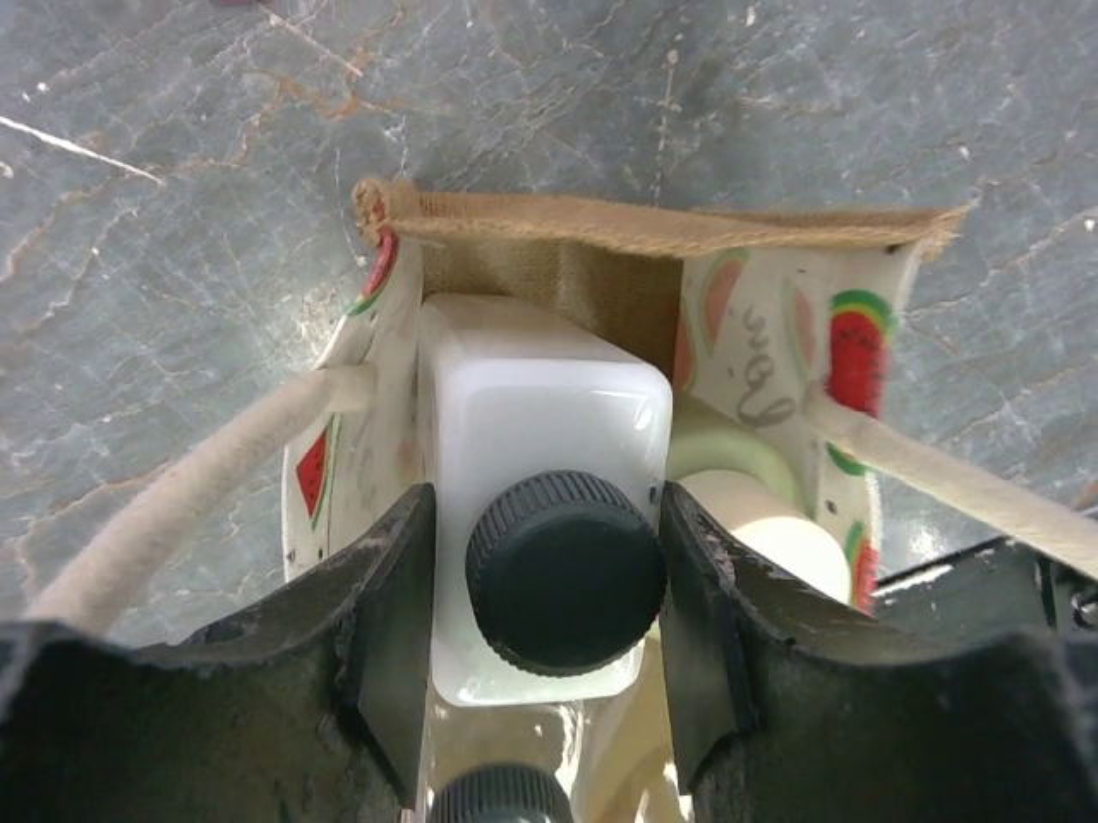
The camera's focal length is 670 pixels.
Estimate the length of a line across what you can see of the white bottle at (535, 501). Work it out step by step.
Physical size ≈ 4.2 cm
Opposite edges: (438, 500), (658, 504)
Size in the image = √((658 - 438)² + (504 - 500)²) = 220 px
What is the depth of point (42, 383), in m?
0.273
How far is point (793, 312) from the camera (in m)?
0.199
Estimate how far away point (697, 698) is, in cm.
9.7
